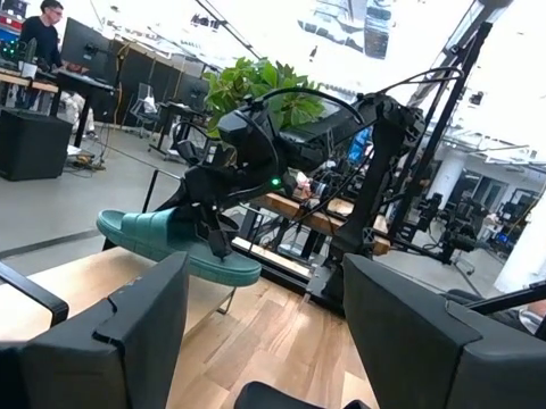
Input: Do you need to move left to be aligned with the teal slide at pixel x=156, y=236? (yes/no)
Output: yes
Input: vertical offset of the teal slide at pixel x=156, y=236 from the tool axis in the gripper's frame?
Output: 154 mm down
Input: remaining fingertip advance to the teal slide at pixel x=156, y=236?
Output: approximately 363 mm
